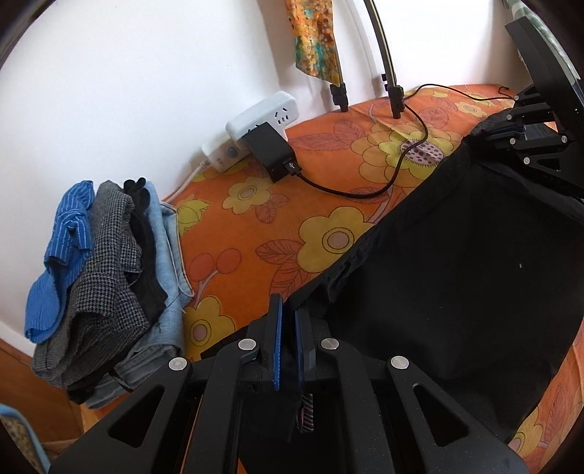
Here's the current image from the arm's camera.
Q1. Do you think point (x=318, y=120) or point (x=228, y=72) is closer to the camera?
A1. point (x=228, y=72)

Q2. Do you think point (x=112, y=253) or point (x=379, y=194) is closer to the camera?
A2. point (x=112, y=253)

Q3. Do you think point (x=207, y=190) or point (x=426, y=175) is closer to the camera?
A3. point (x=426, y=175)

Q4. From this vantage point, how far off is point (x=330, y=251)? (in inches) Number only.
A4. 7.3

